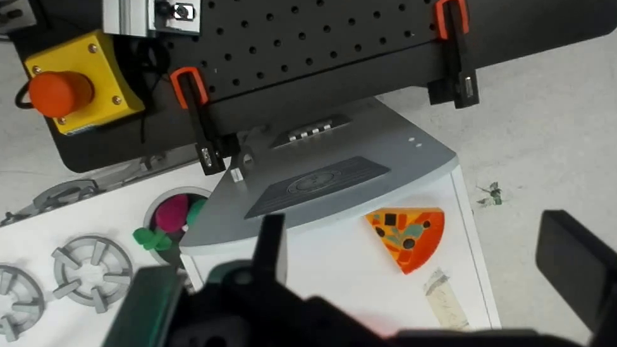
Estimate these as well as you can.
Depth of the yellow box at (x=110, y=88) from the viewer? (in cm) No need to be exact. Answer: 43 centimetres
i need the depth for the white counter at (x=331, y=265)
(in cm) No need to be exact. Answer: 42 centimetres
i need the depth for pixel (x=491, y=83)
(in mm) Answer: 1162 millimetres
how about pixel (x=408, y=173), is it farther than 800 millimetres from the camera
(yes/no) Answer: No
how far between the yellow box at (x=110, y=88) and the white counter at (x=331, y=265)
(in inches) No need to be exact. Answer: 10 inches
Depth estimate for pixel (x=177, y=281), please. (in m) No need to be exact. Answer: 0.11 metres
